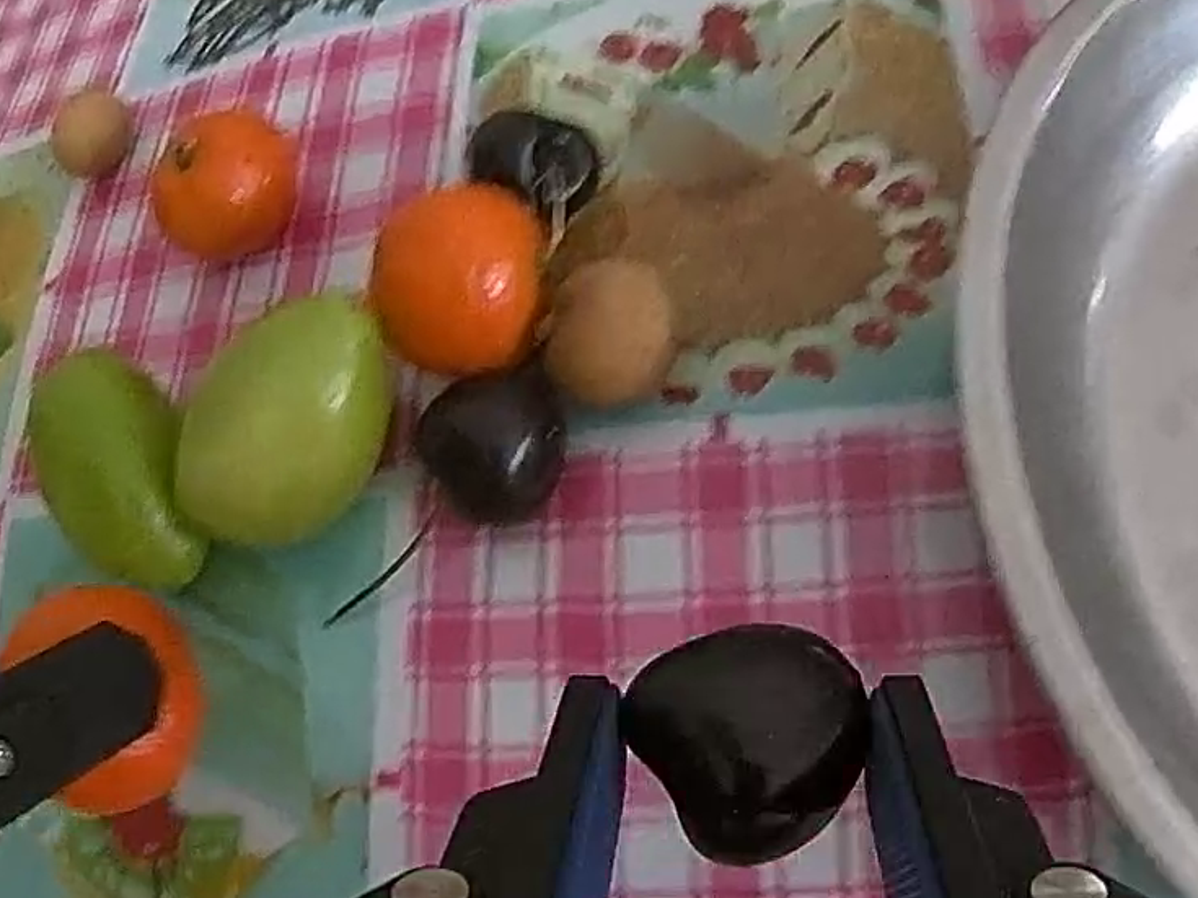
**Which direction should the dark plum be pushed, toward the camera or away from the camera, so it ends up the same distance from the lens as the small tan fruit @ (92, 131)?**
away from the camera

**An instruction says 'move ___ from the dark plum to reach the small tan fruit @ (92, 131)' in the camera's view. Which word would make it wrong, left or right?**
right

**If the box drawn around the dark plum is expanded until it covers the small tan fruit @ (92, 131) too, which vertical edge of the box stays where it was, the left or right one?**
right

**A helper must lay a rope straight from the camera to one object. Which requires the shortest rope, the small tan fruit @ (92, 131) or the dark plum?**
the dark plum

